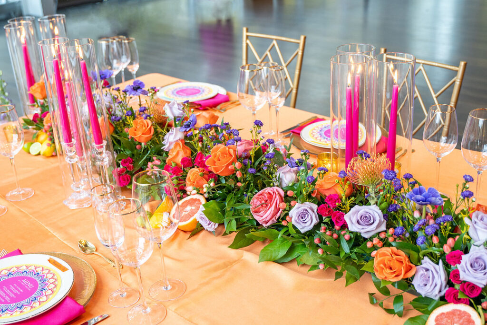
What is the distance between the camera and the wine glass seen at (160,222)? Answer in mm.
1411 mm
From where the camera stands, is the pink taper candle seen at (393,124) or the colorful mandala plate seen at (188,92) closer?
The pink taper candle
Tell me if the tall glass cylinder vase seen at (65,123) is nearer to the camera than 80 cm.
No
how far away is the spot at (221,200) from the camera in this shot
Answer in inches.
66 in
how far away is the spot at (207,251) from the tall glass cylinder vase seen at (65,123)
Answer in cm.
51 cm
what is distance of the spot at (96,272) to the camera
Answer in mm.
1594 mm
